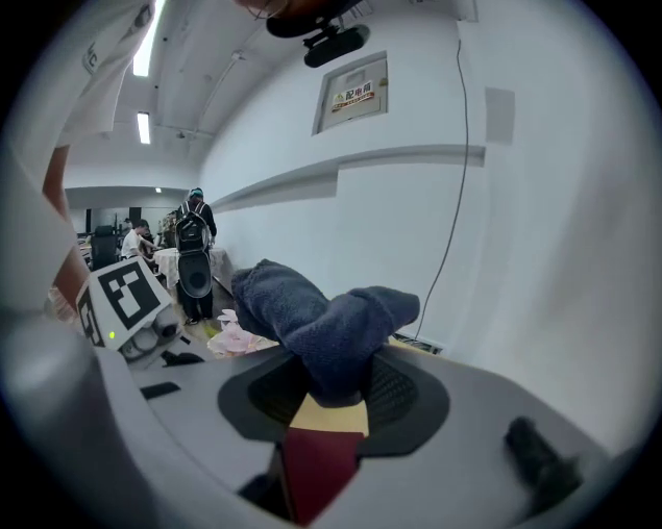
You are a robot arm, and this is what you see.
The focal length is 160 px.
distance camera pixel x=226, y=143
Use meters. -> 1.678 m.
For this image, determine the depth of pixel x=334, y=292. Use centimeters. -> 84.1 cm.
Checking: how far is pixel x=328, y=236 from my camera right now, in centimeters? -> 93.7 cm.
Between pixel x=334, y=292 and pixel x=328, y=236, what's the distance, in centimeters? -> 33.1 cm.
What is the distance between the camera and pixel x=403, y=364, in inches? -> 2.6 in.
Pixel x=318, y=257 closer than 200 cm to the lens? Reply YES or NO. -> YES.
